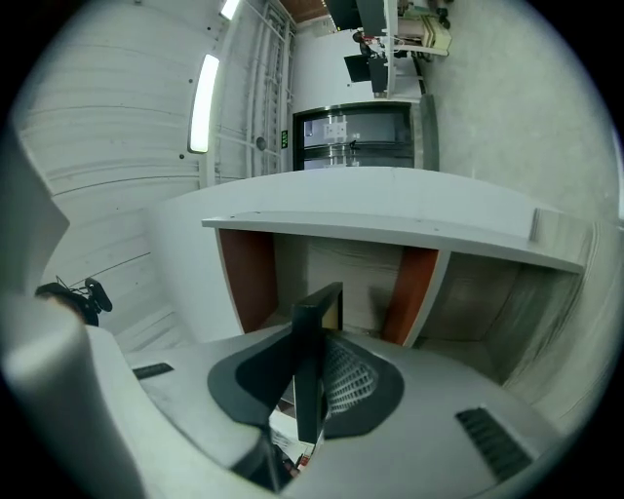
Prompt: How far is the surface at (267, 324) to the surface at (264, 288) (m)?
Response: 0.088 metres.

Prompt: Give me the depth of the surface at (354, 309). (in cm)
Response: 29.6 centimetres.

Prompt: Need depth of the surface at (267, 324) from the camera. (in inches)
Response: 12.5 inches.

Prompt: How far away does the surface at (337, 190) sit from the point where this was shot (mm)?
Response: 236 millimetres.

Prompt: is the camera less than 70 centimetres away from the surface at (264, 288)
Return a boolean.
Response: True

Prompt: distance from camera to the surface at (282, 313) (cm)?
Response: 35.5 centimetres.

